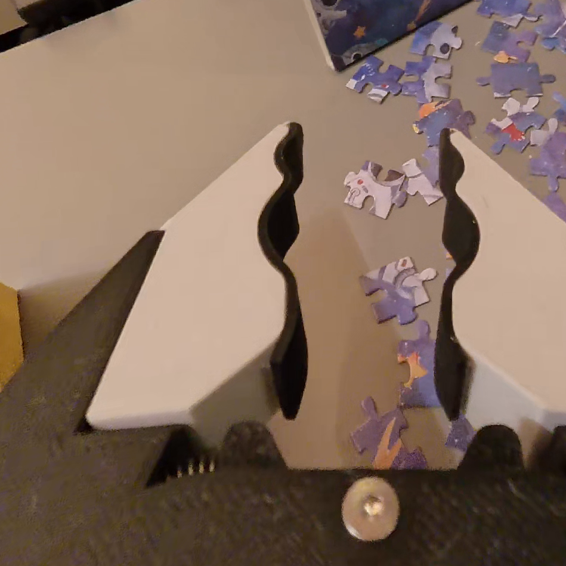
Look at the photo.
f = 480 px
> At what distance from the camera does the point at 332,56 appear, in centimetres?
About 29.0 cm from the camera.
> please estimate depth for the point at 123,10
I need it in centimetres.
Looks like 35.9 cm.
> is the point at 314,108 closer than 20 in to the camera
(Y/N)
Y
